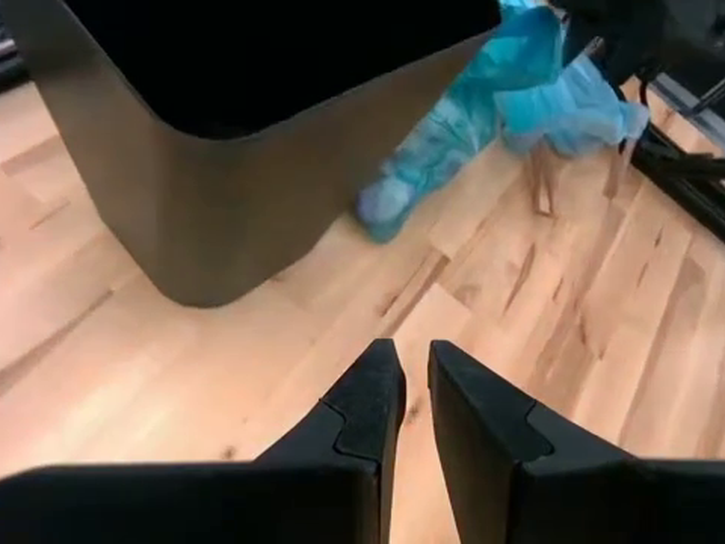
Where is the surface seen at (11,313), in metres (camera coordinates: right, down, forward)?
(-0.233, 0.028, 0.325)

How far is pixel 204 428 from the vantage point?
13.15 inches

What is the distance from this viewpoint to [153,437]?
0.32 meters

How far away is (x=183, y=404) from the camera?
13.24 inches

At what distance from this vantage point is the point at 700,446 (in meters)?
0.47

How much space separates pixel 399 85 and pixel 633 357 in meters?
0.42

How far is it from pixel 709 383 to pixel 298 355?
0.45 metres

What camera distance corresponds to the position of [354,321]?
0.41 meters

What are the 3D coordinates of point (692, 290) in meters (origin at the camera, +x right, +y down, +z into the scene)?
(0.392, 0.022, 0.569)

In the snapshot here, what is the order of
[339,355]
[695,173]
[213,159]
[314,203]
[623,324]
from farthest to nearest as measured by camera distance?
[695,173] → [623,324] → [339,355] → [314,203] → [213,159]

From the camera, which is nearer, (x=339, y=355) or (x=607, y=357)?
(x=339, y=355)

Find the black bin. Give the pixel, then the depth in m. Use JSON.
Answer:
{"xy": [231, 166], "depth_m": 0.178}

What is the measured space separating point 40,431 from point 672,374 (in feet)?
1.84

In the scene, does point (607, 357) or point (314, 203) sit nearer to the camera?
point (314, 203)

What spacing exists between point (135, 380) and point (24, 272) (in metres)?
0.11

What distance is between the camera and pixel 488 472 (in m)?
0.07

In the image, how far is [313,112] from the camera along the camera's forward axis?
0.18m

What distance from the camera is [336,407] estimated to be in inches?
2.82
